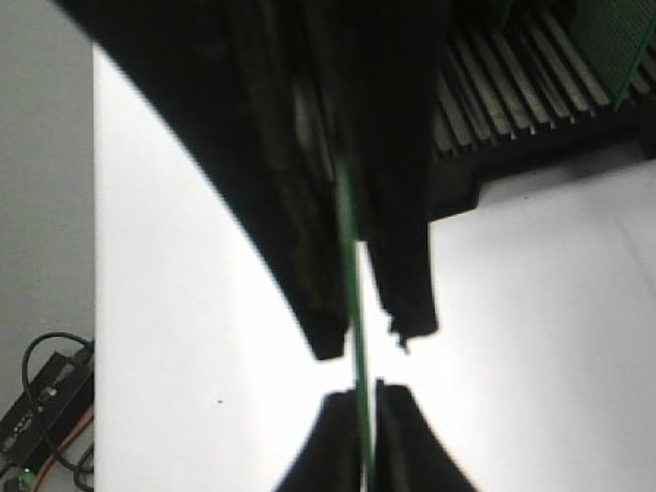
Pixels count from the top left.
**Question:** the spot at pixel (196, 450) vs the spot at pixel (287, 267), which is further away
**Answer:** spot at pixel (196, 450)

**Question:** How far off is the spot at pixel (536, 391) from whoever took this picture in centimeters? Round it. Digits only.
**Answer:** 30

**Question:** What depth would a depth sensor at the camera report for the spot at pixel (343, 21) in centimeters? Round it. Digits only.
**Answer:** 8

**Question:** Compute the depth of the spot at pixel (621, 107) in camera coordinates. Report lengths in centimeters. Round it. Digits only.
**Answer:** 33

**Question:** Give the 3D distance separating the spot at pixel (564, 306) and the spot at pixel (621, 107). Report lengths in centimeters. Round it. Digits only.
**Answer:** 10

